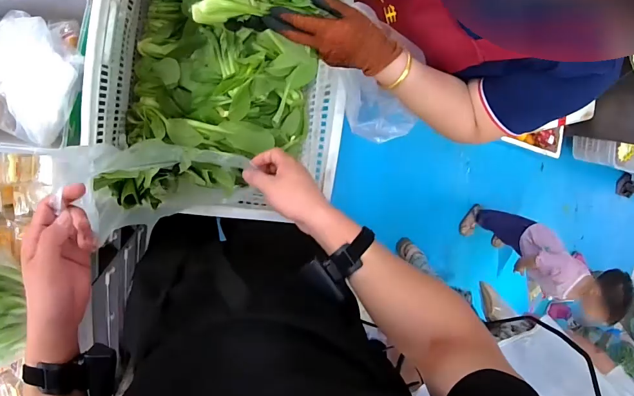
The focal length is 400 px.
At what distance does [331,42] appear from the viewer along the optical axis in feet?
1.44

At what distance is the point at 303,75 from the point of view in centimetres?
76.7

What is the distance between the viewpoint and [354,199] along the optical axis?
5.498 feet

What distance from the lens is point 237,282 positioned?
0.47 meters

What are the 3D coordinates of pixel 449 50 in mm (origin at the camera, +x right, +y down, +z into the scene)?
(190, -201, 500)

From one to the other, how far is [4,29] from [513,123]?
32.06 inches

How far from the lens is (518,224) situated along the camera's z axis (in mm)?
1601

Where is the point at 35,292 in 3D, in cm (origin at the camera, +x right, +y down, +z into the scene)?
(-26.3, 9.1, 29.8)

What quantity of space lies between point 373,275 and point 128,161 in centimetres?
35.1

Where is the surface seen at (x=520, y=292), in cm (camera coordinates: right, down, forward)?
(108.9, 46.5, 183.6)

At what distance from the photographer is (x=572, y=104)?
1.454ft

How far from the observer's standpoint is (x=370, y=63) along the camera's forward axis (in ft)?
1.51

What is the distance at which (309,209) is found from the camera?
522mm

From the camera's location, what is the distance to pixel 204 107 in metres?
0.76
